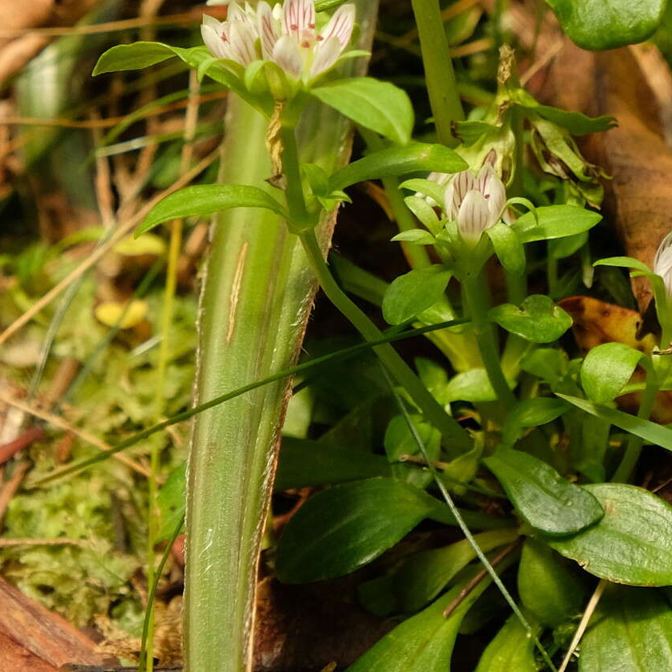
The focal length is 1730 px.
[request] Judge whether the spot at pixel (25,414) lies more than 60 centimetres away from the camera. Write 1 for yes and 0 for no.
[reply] 0
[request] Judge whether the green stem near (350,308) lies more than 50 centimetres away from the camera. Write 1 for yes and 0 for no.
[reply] 0
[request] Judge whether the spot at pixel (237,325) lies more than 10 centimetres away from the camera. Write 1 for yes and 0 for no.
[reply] 1
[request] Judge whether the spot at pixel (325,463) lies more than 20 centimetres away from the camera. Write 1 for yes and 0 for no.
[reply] 1
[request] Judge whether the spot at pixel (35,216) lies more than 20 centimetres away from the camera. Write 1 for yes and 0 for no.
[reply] 1
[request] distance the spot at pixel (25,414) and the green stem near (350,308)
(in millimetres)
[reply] 101 millimetres
